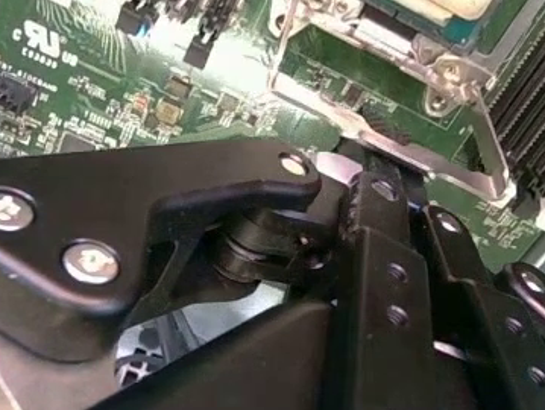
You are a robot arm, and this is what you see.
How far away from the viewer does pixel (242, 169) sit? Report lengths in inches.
4.2 inches
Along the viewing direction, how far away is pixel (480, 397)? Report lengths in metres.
0.083 metres
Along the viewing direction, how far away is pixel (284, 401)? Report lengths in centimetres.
7.0 centimetres
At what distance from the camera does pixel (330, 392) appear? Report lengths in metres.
0.070 metres
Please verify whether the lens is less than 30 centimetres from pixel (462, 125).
yes
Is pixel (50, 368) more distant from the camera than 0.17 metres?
no
